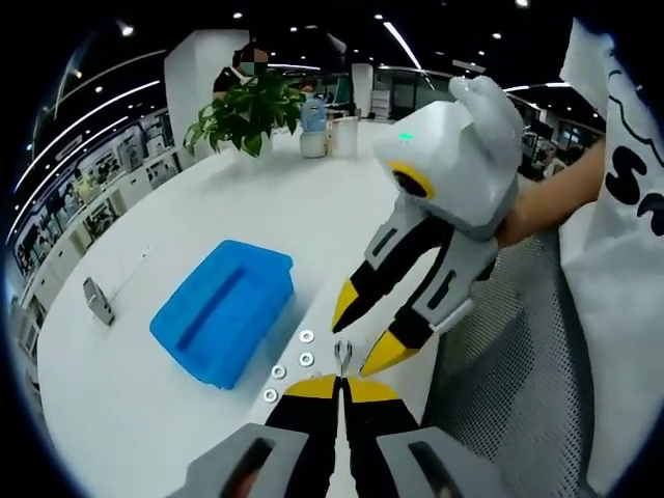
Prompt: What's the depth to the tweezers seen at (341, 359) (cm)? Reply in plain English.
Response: The tweezers seen at (341, 359) appears at a camera distance of 21.4 cm.

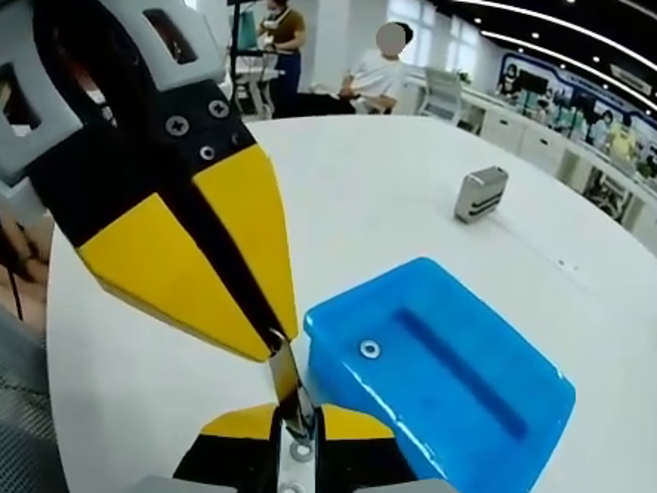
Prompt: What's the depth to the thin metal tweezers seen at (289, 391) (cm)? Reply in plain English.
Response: The thin metal tweezers seen at (289, 391) appears at a camera distance of 8.5 cm.

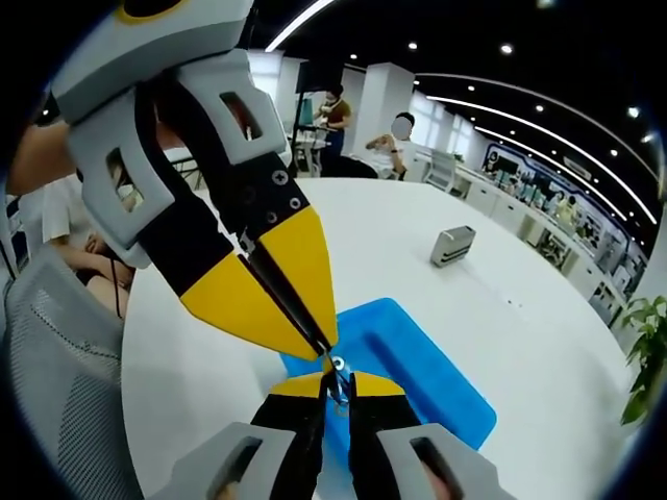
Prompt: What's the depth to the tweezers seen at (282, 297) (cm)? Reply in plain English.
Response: The tweezers seen at (282, 297) appears at a camera distance of 7.0 cm.

